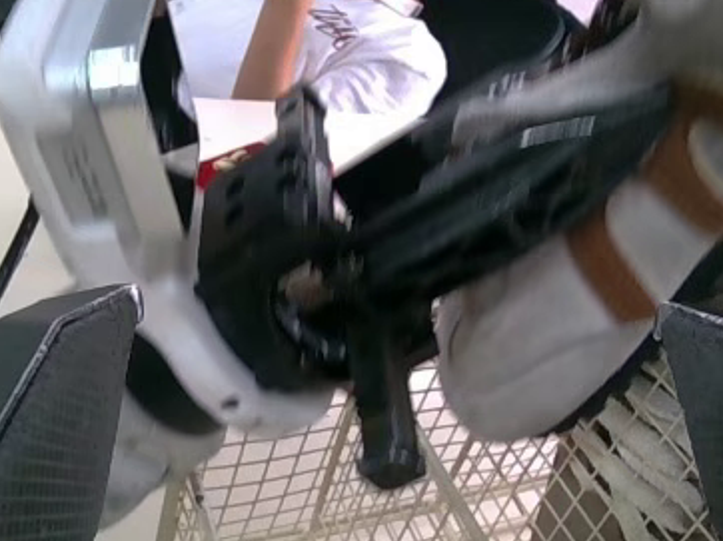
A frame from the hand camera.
How far is point (130, 142) from me, looking through this camera?
Answer:
about 14.5 cm
Which is the far one, point (14, 336) or point (672, 56)?
Answer:
point (672, 56)
How far is point (712, 130) from me, looking through this camera?
Answer:
about 14.5 cm
Depth estimate for point (382, 90), please.
Answer:
about 93.5 cm
How far back from the lens is point (688, 246)?
Answer:
about 15.2 cm
What is the distance between the camera and point (402, 464)?
Answer:
about 15.9 cm
How far is point (712, 130) to point (402, 464)?
Answer:
about 8.7 cm
